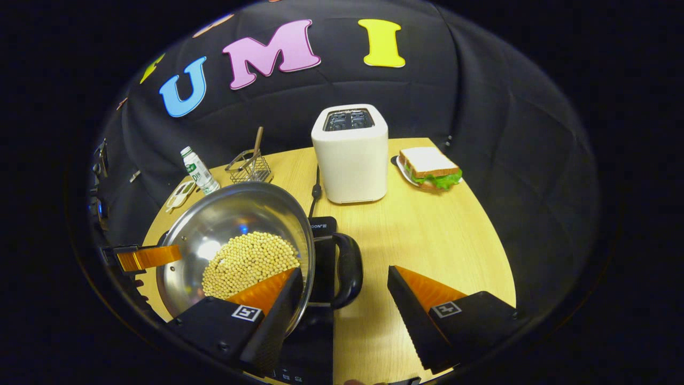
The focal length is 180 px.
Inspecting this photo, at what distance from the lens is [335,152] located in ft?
0.812

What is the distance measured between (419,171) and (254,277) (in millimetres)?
343

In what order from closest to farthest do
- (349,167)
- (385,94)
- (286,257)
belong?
(286,257) < (349,167) < (385,94)

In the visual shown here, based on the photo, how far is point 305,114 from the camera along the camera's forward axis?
0.589 m

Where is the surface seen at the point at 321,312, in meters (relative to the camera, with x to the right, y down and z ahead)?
(-0.024, 0.152, 0.156)

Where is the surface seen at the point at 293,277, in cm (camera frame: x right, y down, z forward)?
(-4.0, 7.3, 11.9)

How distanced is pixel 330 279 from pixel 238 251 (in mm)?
155

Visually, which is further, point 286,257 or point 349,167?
point 349,167

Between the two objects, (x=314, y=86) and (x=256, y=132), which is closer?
(x=314, y=86)

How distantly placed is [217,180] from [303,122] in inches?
16.76

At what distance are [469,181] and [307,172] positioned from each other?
2.359ft

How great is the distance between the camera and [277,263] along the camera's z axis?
0.660 ft

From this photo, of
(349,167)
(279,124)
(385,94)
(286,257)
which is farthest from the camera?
(279,124)

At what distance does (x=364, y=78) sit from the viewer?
1.597 feet

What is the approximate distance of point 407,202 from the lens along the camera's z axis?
12.62 inches

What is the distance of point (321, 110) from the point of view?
58.6 cm

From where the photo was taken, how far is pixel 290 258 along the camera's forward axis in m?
0.204

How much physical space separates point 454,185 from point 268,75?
72.5 centimetres

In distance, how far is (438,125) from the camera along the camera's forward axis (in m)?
0.640

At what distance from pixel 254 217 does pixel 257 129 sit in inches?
21.93

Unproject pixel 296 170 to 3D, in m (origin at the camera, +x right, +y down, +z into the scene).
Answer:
(-0.134, -0.086, 0.474)

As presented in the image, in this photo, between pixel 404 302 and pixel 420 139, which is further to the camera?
pixel 420 139

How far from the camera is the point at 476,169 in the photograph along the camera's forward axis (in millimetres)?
587
